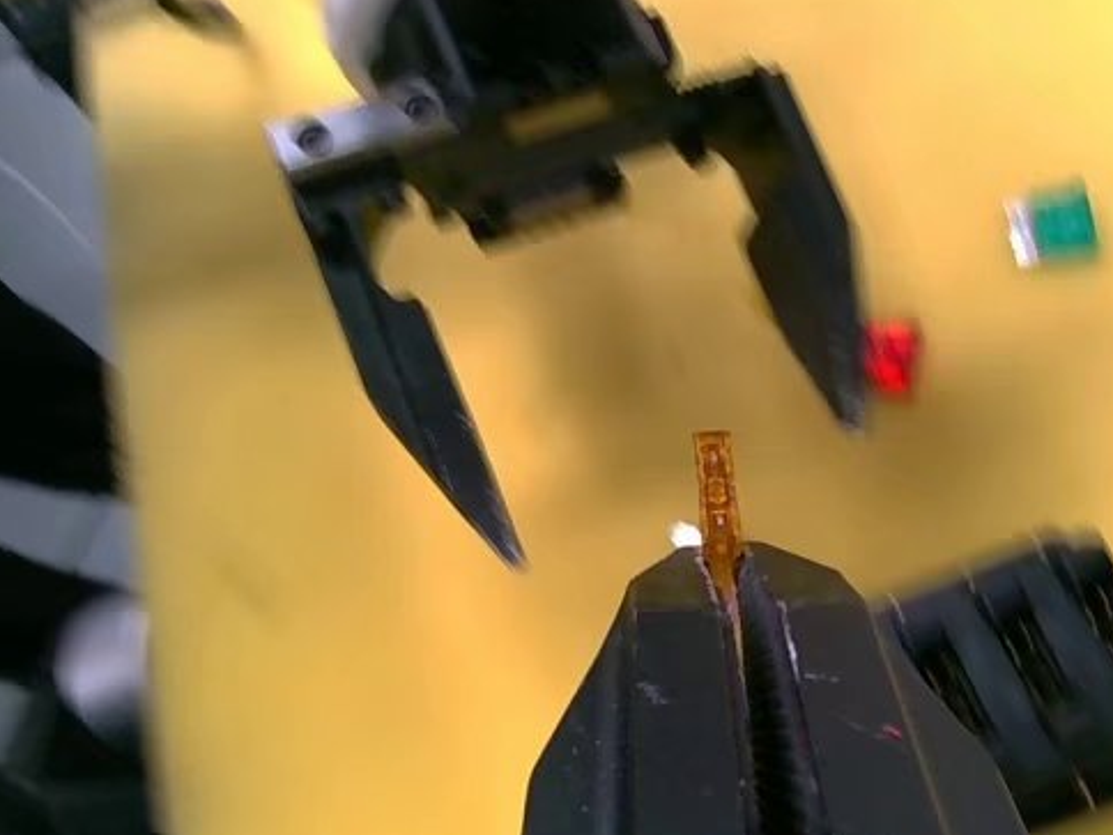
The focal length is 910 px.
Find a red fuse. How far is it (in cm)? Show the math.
Position in the image: (891, 353)
Opposite edges: (893, 320), (893, 396)
Span in the image = 396 − 320 = 76 px
Actual span ≈ 1.9 cm
Distance from the camera = focal length × actual span / span in the image = 910 × 1.9 / 76 = 22.8 cm
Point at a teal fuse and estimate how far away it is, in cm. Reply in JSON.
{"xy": [1049, 224], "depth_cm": 22.0}
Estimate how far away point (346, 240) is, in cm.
16.4
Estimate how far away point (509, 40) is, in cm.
16.0
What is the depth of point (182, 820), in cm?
20.5
